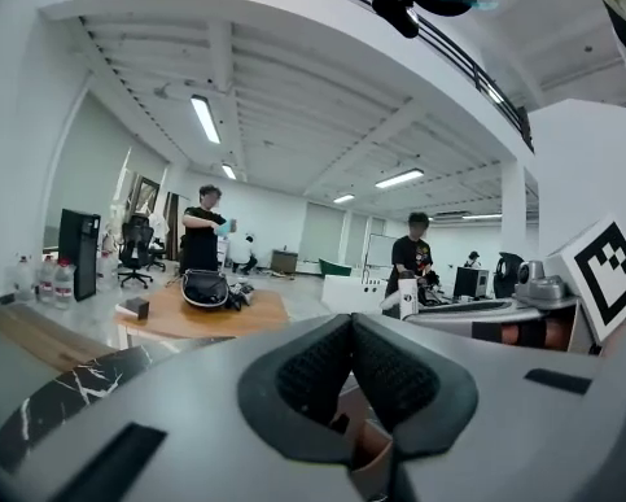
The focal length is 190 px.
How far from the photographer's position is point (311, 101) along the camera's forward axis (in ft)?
6.04

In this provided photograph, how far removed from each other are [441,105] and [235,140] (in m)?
3.27

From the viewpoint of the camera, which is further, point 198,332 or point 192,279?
point 192,279

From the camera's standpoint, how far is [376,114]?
177.8 cm

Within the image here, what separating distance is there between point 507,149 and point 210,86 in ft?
11.85

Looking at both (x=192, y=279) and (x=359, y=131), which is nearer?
(x=192, y=279)

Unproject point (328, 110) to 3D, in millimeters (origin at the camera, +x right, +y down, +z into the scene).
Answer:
(129, -1641, 1942)

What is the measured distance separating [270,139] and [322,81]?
1754 millimetres

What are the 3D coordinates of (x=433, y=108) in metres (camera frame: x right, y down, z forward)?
(1.033, -1.251, 1.221)

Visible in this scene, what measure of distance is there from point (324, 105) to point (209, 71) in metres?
1.37

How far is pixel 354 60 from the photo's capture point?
3.230 feet

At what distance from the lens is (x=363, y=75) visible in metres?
1.28

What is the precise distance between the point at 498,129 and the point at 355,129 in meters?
1.76

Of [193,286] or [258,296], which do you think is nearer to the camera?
[193,286]

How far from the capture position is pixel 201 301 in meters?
1.26

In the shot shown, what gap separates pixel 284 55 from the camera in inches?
48.41

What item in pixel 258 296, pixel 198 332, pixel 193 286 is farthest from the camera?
pixel 258 296

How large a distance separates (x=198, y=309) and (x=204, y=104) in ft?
6.88

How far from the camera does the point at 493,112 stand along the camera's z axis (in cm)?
120.5

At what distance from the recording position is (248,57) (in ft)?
4.30

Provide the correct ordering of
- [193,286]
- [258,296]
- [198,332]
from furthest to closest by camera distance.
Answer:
[258,296] → [193,286] → [198,332]

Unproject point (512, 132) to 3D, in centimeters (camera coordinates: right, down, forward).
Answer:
(241.1, -138.5, 133.7)

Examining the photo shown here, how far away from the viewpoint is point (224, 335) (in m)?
1.03
